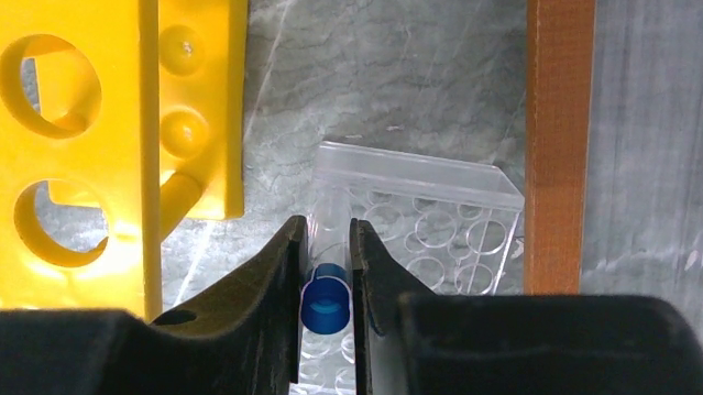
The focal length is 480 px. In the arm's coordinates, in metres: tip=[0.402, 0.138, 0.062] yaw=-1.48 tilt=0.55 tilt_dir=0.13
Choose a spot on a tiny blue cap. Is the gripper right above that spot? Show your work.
Tiny blue cap: at (326, 293)
Going straight down, the gripper lands at: (331, 229)
Offset right in the picture ≈ 0.001 m
Offset up in the picture ≈ -0.001 m
Picture right, in the arm's axes = (cos(yaw), sin(yaw)) = (cos(-1.48), sin(-1.48)) = (0.091, -0.996)
Picture up, in the arm's axes = (-sin(yaw), cos(yaw)) = (0.996, 0.091)
Move = offset right × picture right + offset up × picture up = 0.001 × (0.091, -0.996) + (-0.001) × (0.996, 0.091) = (-0.001, -0.001) m
Goal = tip + move = (0.402, 0.138) + (-0.001, -0.001) = (0.401, 0.137) m
Distance to move = √((-0.001)² + (-0.001)²) = 0.001 m
Lined up (within 0.02 m)? 0.001 < 0.02, so yes
